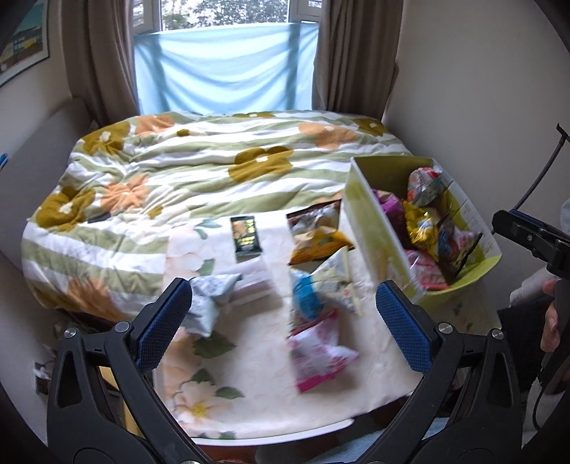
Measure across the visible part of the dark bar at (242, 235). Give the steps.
True size ≈ 4.9 cm
Endpoints: (233, 237), (257, 233)
Size in the image = √((257 - 233)² + (237 - 233)²) = 24 px
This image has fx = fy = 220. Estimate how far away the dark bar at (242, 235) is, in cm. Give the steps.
Distance = focal length × true size / size in the image = 220 × 4.9 / 24 = 44.9 cm
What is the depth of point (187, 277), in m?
0.370
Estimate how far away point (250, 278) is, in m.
0.343
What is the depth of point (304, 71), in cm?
131.3
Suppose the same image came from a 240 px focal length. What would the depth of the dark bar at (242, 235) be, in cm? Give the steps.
Distance = focal length × true size / size in the image = 240 × 4.9 / 24 = 49.0 cm
